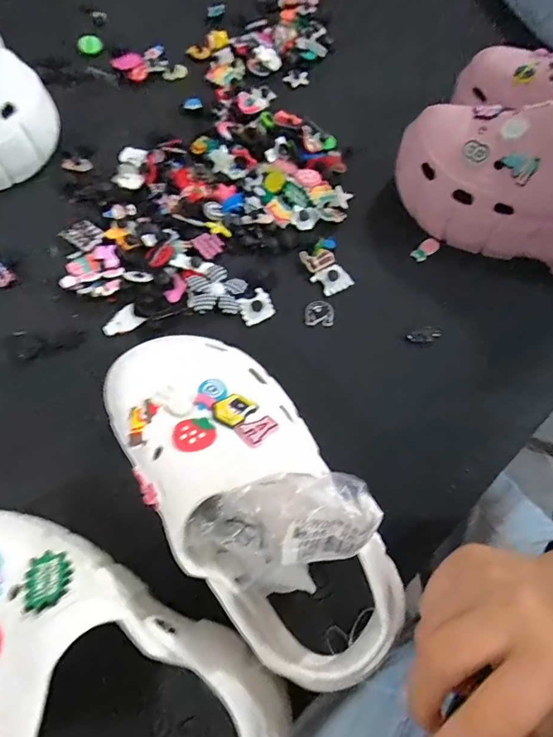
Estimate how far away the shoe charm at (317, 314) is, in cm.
40.1
